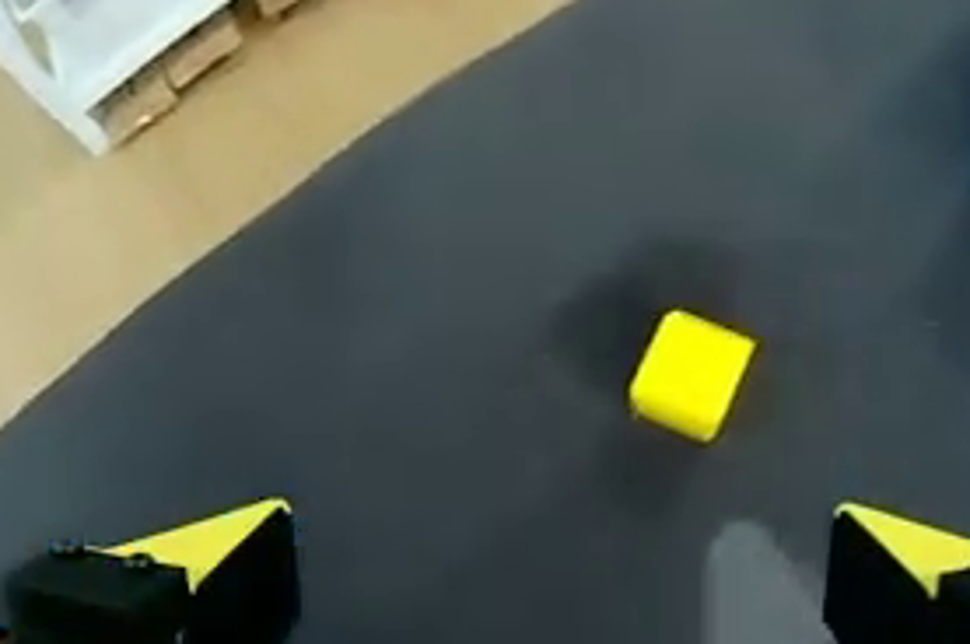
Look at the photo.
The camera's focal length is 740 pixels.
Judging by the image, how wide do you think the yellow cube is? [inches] 1.2 inches
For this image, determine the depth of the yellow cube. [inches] 9.1 inches
